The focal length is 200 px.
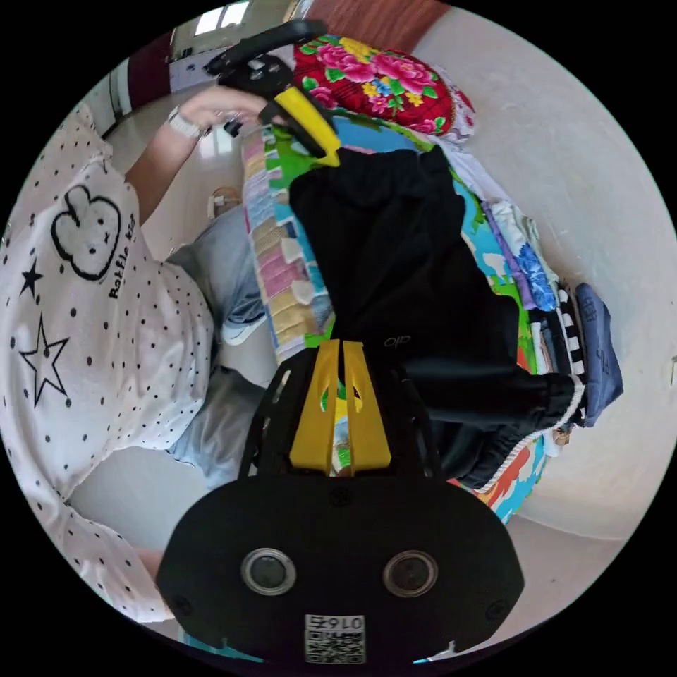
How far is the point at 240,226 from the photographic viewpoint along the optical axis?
49.5 cm

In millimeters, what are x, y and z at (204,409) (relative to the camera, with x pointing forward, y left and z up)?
(394, 331, -153)

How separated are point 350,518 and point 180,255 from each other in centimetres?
70.5

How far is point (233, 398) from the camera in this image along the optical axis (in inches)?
18.31

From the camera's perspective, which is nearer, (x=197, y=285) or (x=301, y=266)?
(x=301, y=266)

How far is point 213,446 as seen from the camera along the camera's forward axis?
351 millimetres

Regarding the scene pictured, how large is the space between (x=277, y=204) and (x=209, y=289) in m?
0.310

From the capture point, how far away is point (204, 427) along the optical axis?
36.6cm

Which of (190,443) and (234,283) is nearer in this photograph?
(190,443)

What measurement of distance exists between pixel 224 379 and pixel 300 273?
373mm

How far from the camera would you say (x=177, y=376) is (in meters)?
0.299

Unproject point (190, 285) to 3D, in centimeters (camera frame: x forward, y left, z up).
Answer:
(38.9, 37.0, 14.6)

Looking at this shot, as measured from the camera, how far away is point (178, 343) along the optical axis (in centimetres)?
29.7

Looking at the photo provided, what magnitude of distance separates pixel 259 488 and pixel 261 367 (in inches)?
42.25

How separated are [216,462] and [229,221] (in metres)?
0.665

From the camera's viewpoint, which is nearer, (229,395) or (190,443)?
(190,443)

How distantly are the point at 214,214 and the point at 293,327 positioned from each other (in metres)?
1.262

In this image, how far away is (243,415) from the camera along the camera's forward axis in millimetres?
443

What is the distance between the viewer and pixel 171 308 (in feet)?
0.968

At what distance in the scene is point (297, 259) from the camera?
33.2cm

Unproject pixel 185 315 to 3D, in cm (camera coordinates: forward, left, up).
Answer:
(33.1, 32.4, 6.1)
